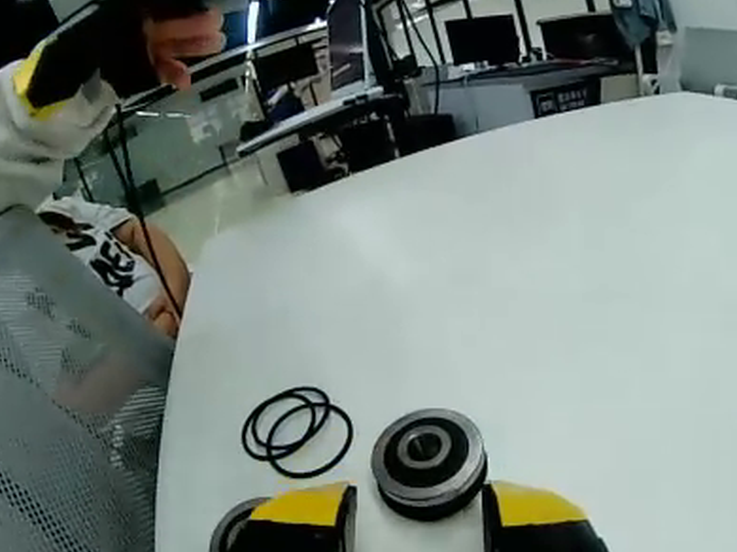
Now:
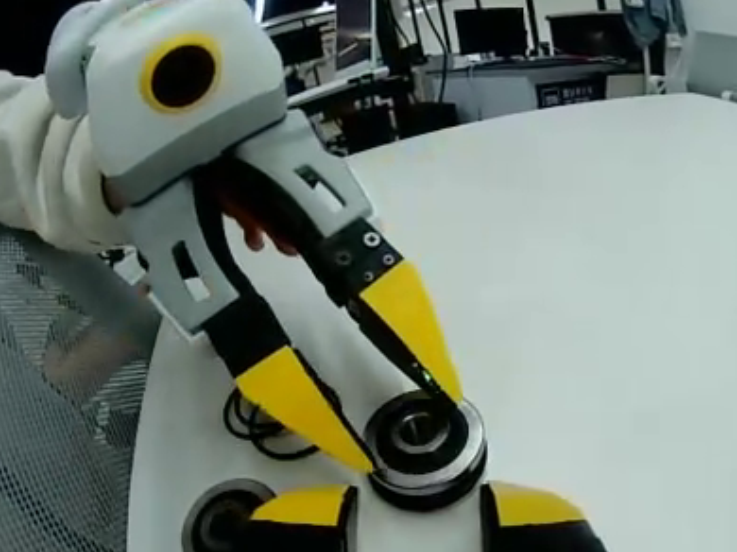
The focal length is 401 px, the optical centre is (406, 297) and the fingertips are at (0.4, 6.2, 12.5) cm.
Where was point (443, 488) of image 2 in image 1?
[446, 499]
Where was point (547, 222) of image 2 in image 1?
[543, 235]
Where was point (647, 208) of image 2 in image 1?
[641, 217]
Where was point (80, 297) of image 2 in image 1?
[90, 326]
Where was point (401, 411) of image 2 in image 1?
[407, 429]
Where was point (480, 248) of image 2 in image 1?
[480, 264]
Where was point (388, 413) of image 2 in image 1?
[395, 431]
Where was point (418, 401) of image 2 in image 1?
[423, 419]
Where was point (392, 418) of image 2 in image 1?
[399, 436]
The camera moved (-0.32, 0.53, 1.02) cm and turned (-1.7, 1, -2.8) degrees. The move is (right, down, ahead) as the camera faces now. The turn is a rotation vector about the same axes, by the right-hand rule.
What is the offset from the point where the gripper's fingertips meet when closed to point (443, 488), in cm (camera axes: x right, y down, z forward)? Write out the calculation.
In image 1: (446, 499)
Lens distortion: large, but it mostly cancels out here
Corrected for the turn = (446, 499) rotated by (1.7, -1, 2.8) degrees = (429, 486)
Parallax in x = 429 - 443 = -14 px
Pixels from centre = 429 - 406 = 23 px
Depth = (focal length * move right - pixels from centre * move ahead) / parallax = (401 * (-0.32) - 23 * 1.02) / (-14) = (-128.32 - 23.46) / (-14) = -151.78 / (-14) = 10.8 cm
Right of the camera: about 1.1 cm
Down from the camera: about 5.5 cm
Offset = (right, down, depth) - fingertips = (1.1, 5.5, 10.8) - (0.4, 6.2, 12.5) = (0.7, -0.7, -1.7) cm
Between the fingers? yes
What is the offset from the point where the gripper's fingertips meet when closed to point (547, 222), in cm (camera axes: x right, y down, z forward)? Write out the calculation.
In image 1: (543, 235)
Lens distortion: small
Corrected for the turn = (543, 235) rotated by (1.7, -1, 2.8) degrees = (539, 230)
Parallax in x = 539 - 547 = -8 px, too small to triangulate
Estimated depth: about 27.0 cm
Right of the camera: about 10.0 cm
Down from the camera: about -5.4 cm
Offset = (right, down, depth) - fingertips = (10.0, -5.4, 27.0) - (0.4, 6.2, 12.5) = (9.6, -11.6, 14.5) cm
Between the fingers? no
